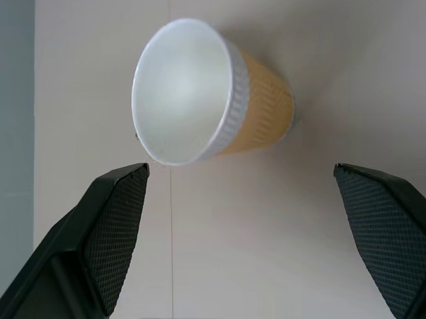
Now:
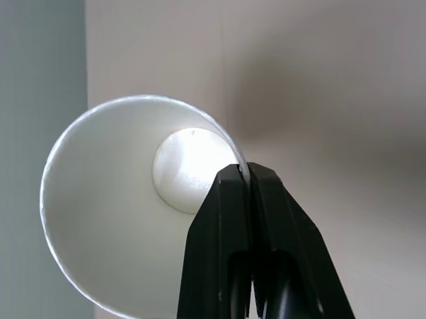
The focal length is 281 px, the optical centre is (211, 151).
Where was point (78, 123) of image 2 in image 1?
moved
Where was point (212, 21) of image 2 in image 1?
out of view
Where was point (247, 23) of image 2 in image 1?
out of view
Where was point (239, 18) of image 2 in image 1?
out of view
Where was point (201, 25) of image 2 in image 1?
out of view
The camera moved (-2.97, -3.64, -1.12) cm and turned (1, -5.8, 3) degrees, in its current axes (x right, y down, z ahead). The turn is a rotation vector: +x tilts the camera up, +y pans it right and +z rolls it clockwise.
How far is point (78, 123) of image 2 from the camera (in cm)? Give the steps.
In image 1: it moved, so can't triangulate
Depth by eye: about 7.8 cm
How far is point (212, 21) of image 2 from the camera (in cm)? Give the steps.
In image 1: out of view, so can't triangulate
Depth by eye: about 29.7 cm
